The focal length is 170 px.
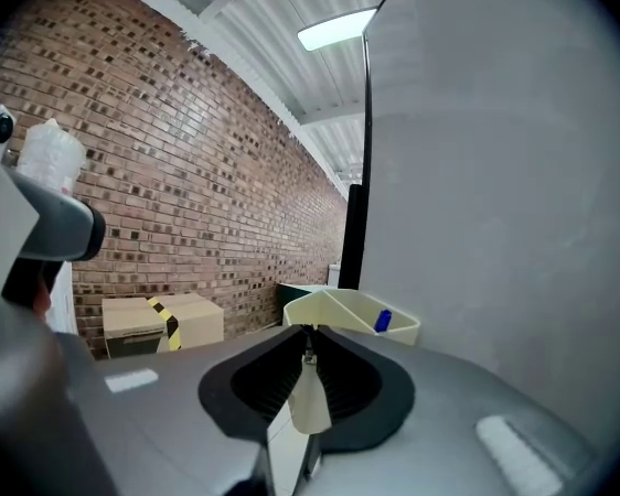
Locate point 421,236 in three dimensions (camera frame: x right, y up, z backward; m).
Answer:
(0.106, 0.011, -0.140)

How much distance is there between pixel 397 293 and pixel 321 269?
283.0 centimetres

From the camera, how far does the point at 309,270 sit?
2542mm

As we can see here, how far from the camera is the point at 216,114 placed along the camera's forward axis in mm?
965

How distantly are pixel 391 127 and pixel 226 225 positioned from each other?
4.293 feet

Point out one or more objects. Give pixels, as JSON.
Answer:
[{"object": "blue cap", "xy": [383, 322]}]

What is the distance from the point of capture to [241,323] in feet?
4.72

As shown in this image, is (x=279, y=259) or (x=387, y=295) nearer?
(x=387, y=295)

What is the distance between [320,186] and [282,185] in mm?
1006

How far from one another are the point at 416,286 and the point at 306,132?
2703mm

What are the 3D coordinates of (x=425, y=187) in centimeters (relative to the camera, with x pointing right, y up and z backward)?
(11.3, 5.9, -13.8)

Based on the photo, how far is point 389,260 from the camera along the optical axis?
0.18m

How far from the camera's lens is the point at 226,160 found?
1145 mm

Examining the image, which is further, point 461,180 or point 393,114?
point 393,114

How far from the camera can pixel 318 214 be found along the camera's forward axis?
265.8 centimetres

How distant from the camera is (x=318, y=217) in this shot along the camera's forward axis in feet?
8.76

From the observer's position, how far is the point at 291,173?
6.293 ft

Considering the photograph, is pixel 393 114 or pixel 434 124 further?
pixel 393 114
